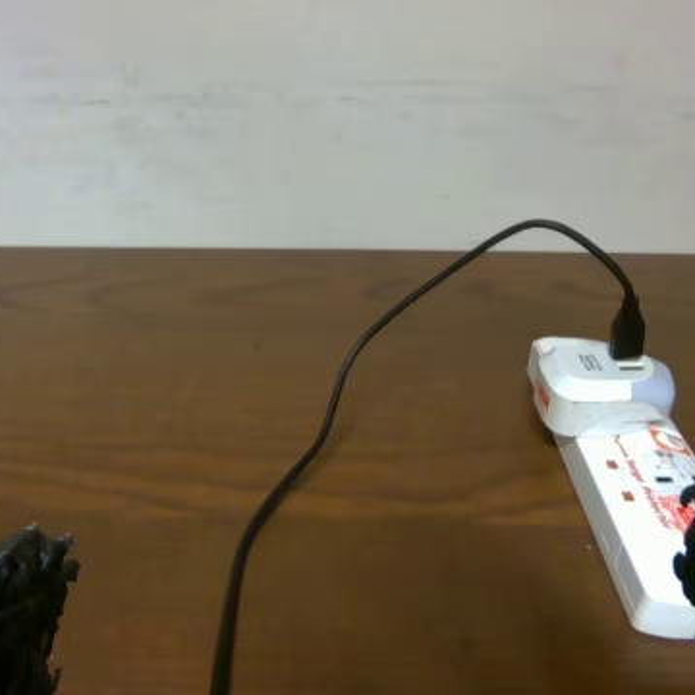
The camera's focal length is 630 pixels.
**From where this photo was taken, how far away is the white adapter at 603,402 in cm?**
32.5 centimeters

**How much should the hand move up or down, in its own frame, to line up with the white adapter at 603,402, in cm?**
9.1 centimeters down

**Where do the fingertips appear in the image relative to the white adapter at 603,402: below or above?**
Below

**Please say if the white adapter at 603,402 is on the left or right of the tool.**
Right

